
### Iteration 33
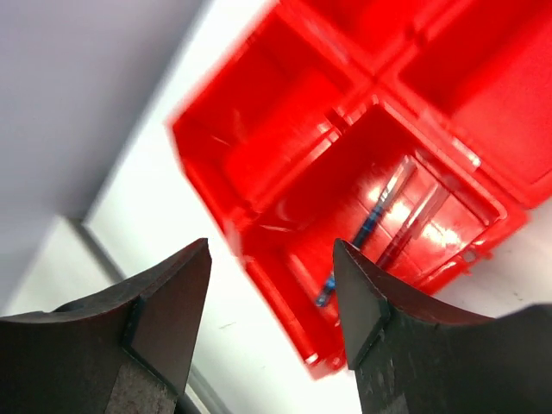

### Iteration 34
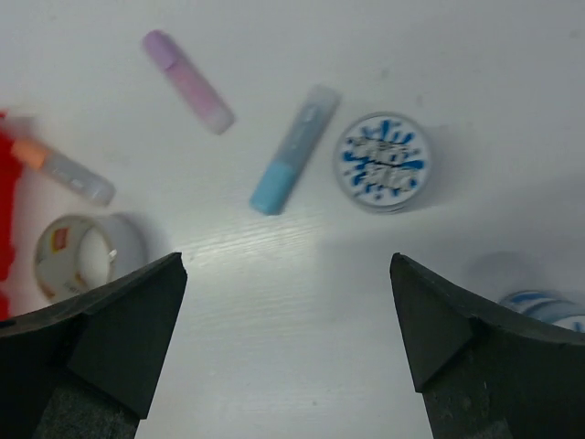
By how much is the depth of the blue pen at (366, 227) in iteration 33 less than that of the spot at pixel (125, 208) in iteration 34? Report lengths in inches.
2.7 inches
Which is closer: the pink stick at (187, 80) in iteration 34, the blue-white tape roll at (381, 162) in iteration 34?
the blue-white tape roll
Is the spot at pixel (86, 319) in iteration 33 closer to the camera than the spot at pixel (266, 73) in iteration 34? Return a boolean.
true
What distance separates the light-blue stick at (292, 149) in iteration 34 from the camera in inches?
11.7 inches
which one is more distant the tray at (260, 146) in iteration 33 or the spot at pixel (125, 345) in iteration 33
the tray at (260, 146) in iteration 33
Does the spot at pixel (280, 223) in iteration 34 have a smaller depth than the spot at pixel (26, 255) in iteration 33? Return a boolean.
true
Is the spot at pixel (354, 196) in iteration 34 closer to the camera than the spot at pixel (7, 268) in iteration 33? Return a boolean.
true
